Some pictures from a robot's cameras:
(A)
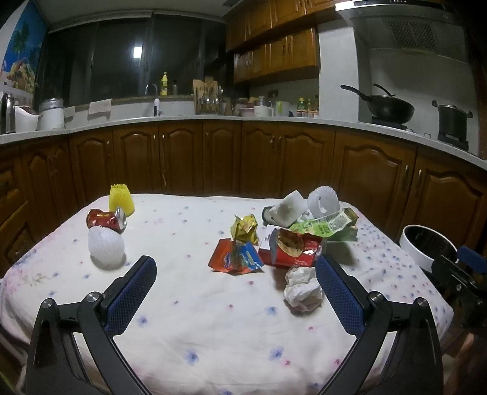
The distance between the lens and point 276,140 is 4 ft.
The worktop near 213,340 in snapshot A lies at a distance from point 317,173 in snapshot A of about 3 ft.
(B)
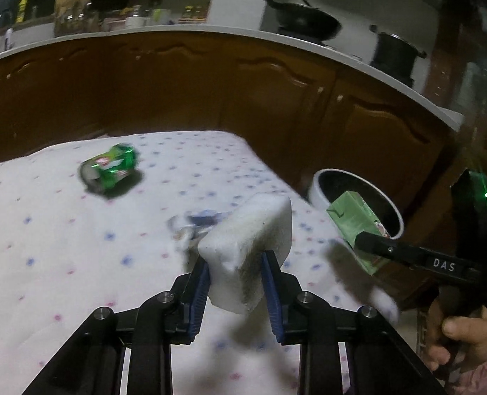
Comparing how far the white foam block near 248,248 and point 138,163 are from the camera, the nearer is the white foam block near 248,248.
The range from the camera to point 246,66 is 2 ft.
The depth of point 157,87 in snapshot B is 3 ft.
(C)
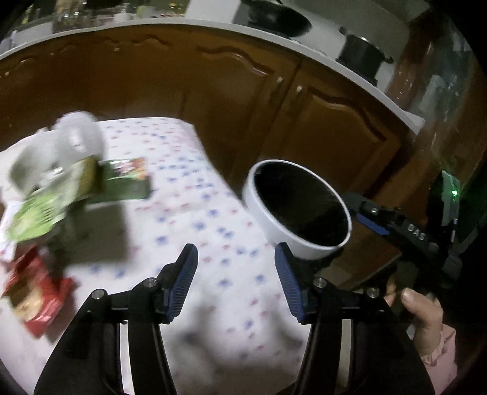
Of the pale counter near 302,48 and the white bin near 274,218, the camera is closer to the white bin.
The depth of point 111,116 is 3 ft.
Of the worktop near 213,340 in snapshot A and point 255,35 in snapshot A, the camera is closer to the worktop near 213,340 in snapshot A.
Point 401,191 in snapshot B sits 2 ft from the camera.
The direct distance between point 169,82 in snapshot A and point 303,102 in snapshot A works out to 4 ft.
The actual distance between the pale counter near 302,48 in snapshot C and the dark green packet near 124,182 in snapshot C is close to 2 ft.
